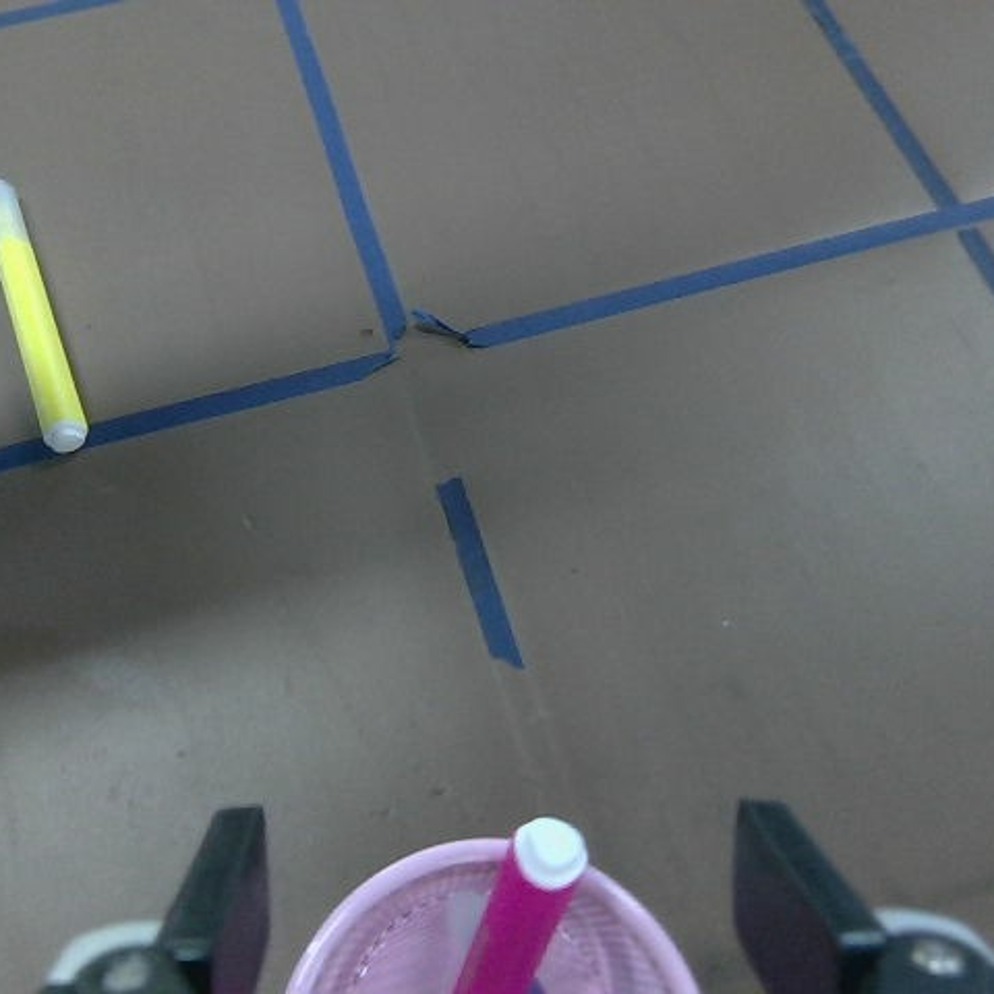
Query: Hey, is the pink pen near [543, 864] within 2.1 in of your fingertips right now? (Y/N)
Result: Y
